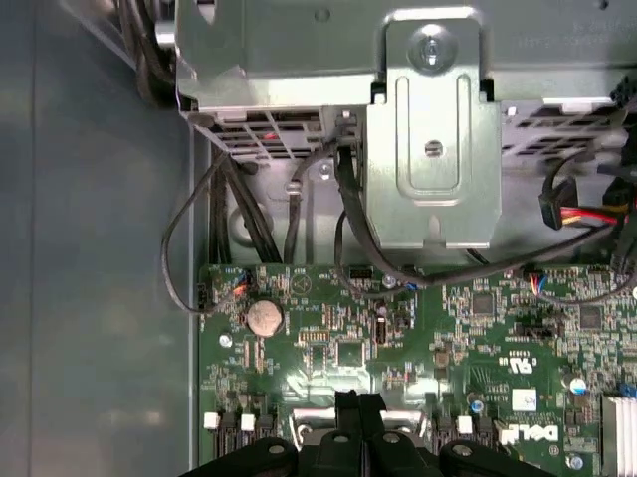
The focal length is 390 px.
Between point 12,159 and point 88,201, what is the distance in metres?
0.034

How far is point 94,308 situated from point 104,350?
0.057 feet

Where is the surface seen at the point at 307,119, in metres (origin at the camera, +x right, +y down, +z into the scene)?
(-0.005, -0.052, 0.164)

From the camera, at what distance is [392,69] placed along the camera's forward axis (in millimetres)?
143

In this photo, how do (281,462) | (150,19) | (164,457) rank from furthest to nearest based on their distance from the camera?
(164,457) → (150,19) → (281,462)

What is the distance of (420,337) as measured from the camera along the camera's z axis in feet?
0.726

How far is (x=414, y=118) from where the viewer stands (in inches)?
5.61

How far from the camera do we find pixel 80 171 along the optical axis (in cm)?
13.5

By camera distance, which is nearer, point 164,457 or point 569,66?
point 569,66

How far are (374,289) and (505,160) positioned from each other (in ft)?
0.355

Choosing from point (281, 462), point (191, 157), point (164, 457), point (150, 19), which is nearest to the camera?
point (281, 462)

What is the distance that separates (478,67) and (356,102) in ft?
0.149

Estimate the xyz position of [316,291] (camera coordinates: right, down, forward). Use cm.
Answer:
(-0.2, 2.7, 22.6)

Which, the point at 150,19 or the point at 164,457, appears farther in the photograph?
the point at 164,457

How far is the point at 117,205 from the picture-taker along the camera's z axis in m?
0.157

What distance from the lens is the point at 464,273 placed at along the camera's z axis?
0.212 metres

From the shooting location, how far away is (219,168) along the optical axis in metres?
0.242

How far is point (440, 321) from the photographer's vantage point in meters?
0.221

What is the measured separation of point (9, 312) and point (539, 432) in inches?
9.80

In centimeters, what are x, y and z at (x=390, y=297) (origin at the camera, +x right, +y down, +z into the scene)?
(4.1, 3.0, 22.3)

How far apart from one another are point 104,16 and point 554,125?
187mm

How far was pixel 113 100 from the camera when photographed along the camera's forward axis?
0.154 m

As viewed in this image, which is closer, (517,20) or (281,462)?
(281,462)
